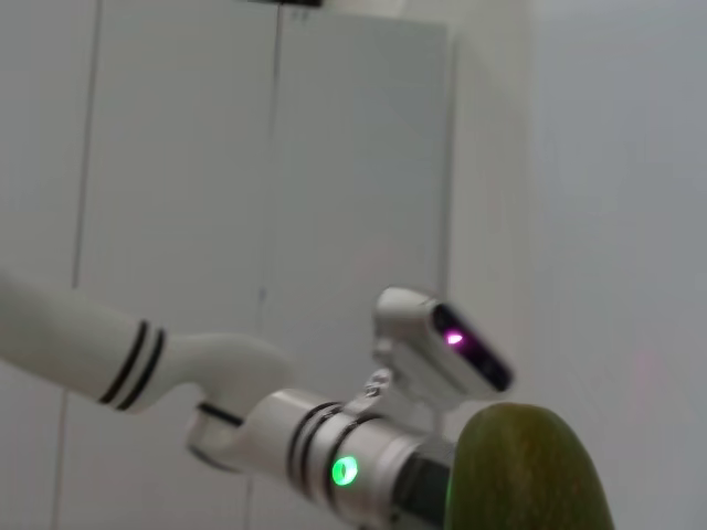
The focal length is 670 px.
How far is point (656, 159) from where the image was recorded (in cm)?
65.2

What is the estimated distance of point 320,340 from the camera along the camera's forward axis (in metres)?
1.147

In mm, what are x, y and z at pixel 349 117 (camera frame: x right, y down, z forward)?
(-20, -263, 1179)

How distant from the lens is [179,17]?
3.789ft

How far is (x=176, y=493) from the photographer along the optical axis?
1.130 m

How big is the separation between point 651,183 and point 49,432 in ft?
3.275

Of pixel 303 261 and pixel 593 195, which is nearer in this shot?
pixel 593 195

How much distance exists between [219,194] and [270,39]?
0.288 meters

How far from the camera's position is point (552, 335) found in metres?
0.819

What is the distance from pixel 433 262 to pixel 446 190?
0.131m

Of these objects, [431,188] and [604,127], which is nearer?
[604,127]

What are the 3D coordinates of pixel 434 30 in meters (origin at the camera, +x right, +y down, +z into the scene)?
(0.132, -0.424, 1.207)

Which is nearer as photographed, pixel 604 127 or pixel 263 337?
pixel 604 127

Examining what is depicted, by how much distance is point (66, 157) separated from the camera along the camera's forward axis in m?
1.109

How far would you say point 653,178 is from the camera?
65.5 centimetres

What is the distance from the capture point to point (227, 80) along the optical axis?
1.156 m

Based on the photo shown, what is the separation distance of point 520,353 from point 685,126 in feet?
1.250

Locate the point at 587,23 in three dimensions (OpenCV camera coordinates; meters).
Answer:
(0.261, -0.281, 0.781)

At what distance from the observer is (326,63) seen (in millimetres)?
1181

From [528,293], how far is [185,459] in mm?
641

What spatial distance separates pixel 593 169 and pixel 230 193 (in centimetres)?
62.2
